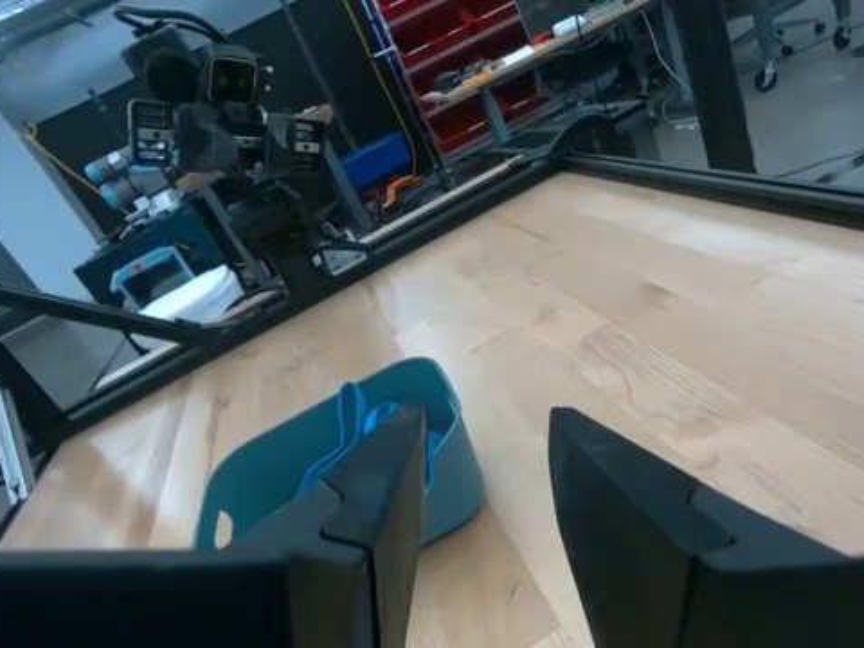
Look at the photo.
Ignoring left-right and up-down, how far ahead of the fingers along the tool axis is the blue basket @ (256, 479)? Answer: 213 millimetres.
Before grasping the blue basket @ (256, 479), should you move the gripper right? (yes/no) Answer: No.
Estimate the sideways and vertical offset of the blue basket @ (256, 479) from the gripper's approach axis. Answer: Left: 124 millimetres and down: 162 millimetres.
